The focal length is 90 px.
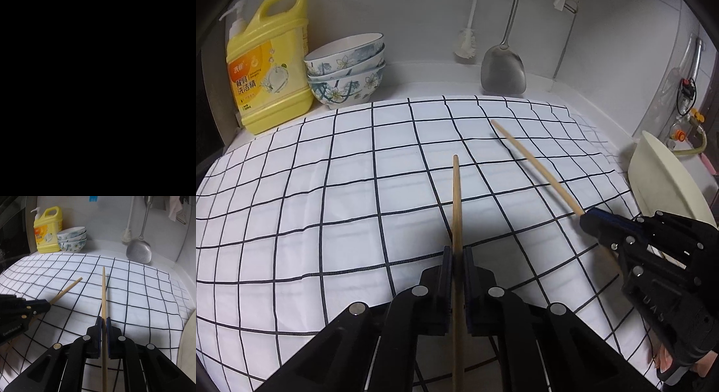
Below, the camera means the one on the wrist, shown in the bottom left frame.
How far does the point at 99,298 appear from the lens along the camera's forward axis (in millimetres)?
177

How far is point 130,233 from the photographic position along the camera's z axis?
11.87 inches

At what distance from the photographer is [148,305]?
0.169 meters

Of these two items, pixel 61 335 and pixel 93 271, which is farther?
pixel 93 271

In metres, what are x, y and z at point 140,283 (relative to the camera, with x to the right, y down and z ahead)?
(0.105, -0.026, 0.214)

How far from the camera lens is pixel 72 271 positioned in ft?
0.781

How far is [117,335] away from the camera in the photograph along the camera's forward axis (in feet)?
0.271

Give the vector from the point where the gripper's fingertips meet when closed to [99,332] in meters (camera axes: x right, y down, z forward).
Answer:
(-0.008, -0.005, -0.042)

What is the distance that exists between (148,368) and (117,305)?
0.127 meters

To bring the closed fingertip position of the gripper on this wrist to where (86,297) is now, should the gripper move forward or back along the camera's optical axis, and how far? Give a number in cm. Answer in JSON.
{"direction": "forward", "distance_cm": 5.0}

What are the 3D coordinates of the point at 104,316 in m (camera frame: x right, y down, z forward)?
(0.008, 0.032, 0.128)

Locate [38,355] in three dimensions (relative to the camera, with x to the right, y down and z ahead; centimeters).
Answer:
(-9.0, 8.9, 9.4)

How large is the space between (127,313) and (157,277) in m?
0.161

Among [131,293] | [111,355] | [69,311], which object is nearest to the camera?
[111,355]

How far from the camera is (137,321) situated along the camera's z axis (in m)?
0.144

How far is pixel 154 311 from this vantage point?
15.7 centimetres

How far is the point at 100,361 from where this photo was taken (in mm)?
100

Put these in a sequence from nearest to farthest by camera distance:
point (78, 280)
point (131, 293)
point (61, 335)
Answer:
point (61, 335) < point (131, 293) < point (78, 280)

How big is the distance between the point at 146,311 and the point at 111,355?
126 millimetres

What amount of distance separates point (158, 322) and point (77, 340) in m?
0.148

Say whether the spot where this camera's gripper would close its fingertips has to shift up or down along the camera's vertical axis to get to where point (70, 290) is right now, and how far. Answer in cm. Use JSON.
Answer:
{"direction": "up", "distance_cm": 5.1}

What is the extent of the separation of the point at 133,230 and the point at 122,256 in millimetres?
130

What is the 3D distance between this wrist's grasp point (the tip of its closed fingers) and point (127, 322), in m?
0.045

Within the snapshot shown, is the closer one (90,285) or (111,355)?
(111,355)

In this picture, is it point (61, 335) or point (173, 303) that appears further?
point (173, 303)

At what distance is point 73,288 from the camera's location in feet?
0.637

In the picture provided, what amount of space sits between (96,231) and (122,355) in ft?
1.365
